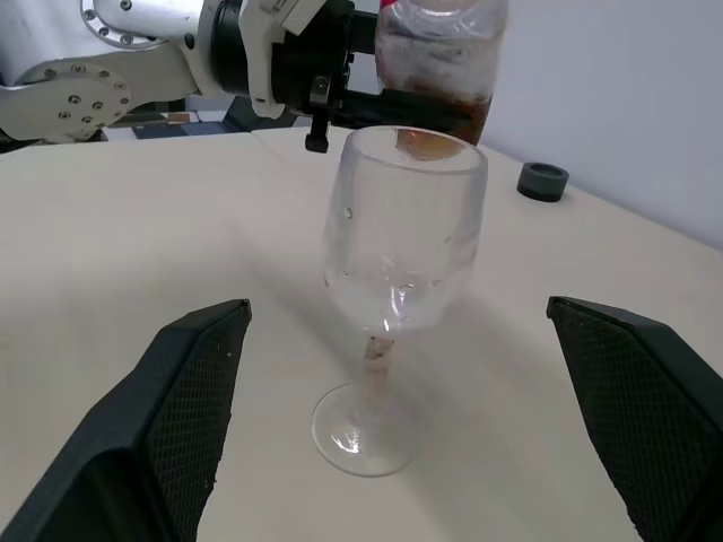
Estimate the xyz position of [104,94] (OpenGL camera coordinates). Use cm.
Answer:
(-14.1, 9.9, -24.7)

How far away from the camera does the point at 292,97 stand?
245 millimetres

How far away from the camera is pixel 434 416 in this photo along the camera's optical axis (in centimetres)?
28.3

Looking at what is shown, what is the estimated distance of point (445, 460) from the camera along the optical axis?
0.842ft

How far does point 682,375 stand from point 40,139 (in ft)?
1.025

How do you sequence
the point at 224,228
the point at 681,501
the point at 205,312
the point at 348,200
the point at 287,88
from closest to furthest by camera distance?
the point at 681,501, the point at 205,312, the point at 348,200, the point at 287,88, the point at 224,228

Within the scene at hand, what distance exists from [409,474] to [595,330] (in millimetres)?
193

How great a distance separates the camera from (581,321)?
0.090 meters

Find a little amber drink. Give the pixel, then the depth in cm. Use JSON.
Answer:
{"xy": [476, 117], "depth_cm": 24.3}

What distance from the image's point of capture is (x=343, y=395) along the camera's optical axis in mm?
288

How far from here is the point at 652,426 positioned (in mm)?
68

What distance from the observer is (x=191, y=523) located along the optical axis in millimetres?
68

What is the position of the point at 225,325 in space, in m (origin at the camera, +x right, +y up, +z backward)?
(-0.025, -0.010, -0.085)

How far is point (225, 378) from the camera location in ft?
0.278

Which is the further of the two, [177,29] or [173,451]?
[177,29]

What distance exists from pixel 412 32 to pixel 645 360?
0.641 feet

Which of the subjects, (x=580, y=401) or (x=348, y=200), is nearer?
(x=580, y=401)

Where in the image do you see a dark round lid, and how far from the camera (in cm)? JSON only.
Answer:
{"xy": [543, 178], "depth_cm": 60.3}

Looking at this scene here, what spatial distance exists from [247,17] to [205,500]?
0.215 metres
